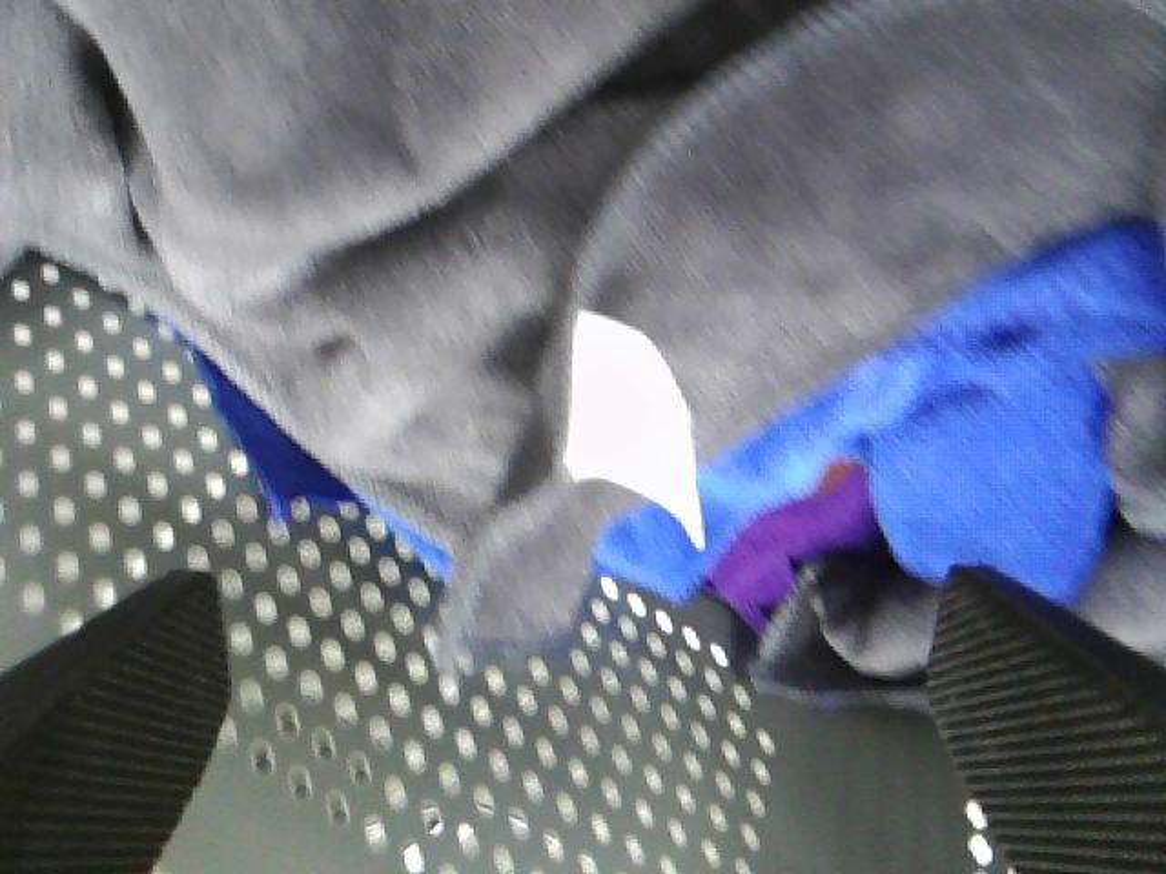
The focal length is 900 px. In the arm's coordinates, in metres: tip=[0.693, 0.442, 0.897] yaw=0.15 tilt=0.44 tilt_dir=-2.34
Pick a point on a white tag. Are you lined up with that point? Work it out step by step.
White tag: pixel (627, 417)
Going straight down, the gripper lands at: (711, 345)
Offset right in the picture ≈ -0.010 m
Offset up in the picture ≈ -0.007 m
Picture right, in the arm's axes = (cos(yaw), sin(yaw)) = (cos(0.15), sin(0.15)) = (0.989, 0.149)
Picture up, in the arm's axes = (-sin(yaw), cos(yaw)) = (-0.149, 0.989)
Move = offset right · picture right + offset up · picture up = -0.010 · (0.989, 0.149) + (-0.007) · (-0.149, 0.989) = (-0.009, -0.008) m
Target = tip + move = (0.693, 0.442) + (-0.009, -0.008) = (0.684, 0.434) m
Length of the move = √((-0.009)² + (-0.008)²) = 0.012 m
Lined up (within 0.02 m)? 0.012 < 0.02, so yes
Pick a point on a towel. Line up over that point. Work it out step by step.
Towel: pixel (367, 274)
Going straight down, the gripper lands at: (711, 345)
Offset right in the picture ≈ -0.068 m
Offset up in the picture ≈ 0.009 m
Picture right, in the arm's axes = (cos(yaw), sin(yaw)) = (cos(0.15), sin(0.15)) = (0.989, 0.149)
Picture up, in the arm's axes = (-sin(yaw), cos(yaw)) = (-0.149, 0.989)
Move = offset right · picture right + offset up · picture up = -0.068 · (0.989, 0.149) + 0.009 · (-0.149, 0.989) = (-0.069, -0.001) m
Target = tip + move = (0.693, 0.442) + (-0.069, -0.001) = (0.624, 0.441) m
Length of the move = √((-0.069)² + (-0.001)²) = 0.069 m
Lined up before moving (within 0.02 m)? 0.069 ≥ 0.02, so no
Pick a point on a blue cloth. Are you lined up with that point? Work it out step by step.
Blue cloth: pixel (966, 456)
Going straight down, the gripper lands at: (711, 345)
Offset right in the picture ≈ 0.055 m
Offset up in the picture ≈ -0.028 m
Picture right, in the arm's axes = (cos(yaw), sin(yaw)) = (cos(0.15), sin(0.15)) = (0.989, 0.149)
Picture up, in the arm's axes = (-sin(yaw), cos(yaw)) = (-0.149, 0.989)
Move = offset right · picture right + offset up · picture up = 0.055 · (0.989, 0.149) + (-0.028) · (-0.149, 0.989) = (0.059, -0.019) m
Target = tip + move = (0.693, 0.442) + (0.059, -0.019) = (0.752, 0.423) m
Length of the move = √(0.059² + (-0.019)²) = 0.062 m
Lined up (within 0.02 m)? 0.062 ≥ 0.02, so no
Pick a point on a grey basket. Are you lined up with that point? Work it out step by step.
Grey basket: pixel (367, 712)
Going straight down, the gripper lands at: (711, 345)
Offset right in the picture ≈ -0.073 m
Offset up in the picture ≈ -0.115 m
Picture right, in the arm's axes = (cos(yaw), sin(yaw)) = (cos(0.15), sin(0.15)) = (0.989, 0.149)
Picture up, in the arm's axes = (-sin(yaw), cos(yaw)) = (-0.149, 0.989)
Move = offset right · picture right + offset up · picture up = -0.073 · (0.989, 0.149) + (-0.115) · (-0.149, 0.989) = (-0.055, -0.125) m
Target = tip + move = (0.693, 0.442) + (-0.055, -0.125) = (0.638, 0.317) m
Length of the move = √((-0.055)² + (-0.125)²) = 0.137 m
Lined up (within 0.02 m)? 0.137 ≥ 0.02, so no
